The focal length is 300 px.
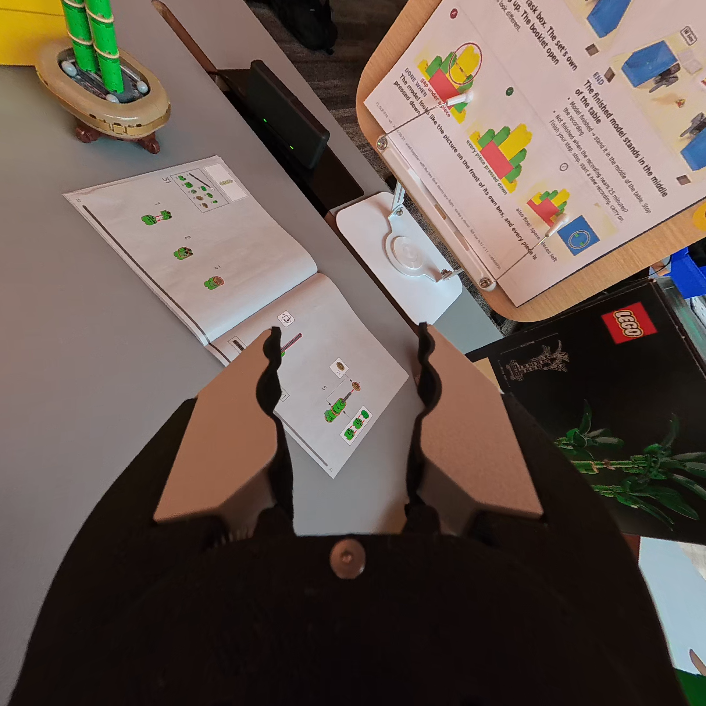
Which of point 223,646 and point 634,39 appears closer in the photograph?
point 223,646

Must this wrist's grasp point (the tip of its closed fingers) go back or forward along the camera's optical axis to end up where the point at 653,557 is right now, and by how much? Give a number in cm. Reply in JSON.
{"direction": "forward", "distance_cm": 37.6}

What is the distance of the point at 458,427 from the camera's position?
0.080m

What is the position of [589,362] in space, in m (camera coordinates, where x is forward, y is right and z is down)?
(0.250, 0.199, 0.008)

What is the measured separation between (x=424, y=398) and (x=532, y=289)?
0.949ft

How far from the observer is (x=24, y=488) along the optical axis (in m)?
0.214

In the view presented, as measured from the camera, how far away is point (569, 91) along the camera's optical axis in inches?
10.20

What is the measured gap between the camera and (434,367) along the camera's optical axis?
0.103 meters

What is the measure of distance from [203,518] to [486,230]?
35.8 centimetres

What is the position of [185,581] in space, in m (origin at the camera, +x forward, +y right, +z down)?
(0.048, -0.027, 0.037)

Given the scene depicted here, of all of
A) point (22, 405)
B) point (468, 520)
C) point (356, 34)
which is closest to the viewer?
point (468, 520)

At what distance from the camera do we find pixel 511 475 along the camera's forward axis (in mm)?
68

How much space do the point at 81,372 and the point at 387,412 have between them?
311mm

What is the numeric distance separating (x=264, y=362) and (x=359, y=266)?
363mm

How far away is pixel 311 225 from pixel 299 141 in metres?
0.125

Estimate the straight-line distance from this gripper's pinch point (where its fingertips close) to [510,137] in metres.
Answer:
0.284

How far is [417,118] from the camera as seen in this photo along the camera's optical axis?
0.310 m

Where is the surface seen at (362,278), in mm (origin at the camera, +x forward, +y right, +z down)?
(437, 14, -110)

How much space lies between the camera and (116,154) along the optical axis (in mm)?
323

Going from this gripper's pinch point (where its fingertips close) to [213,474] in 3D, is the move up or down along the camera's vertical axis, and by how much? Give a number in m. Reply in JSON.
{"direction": "down", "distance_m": 0.041}

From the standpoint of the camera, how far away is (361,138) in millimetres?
1756

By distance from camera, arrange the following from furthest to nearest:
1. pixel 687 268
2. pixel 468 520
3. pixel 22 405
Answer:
pixel 687 268
pixel 22 405
pixel 468 520

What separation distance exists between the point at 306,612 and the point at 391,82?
0.418 metres

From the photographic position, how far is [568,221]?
0.294 meters

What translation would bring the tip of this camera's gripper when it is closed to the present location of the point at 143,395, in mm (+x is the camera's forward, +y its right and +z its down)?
(112, -186, 51)

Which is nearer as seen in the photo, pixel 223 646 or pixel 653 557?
pixel 223 646

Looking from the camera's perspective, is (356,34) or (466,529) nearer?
(466,529)
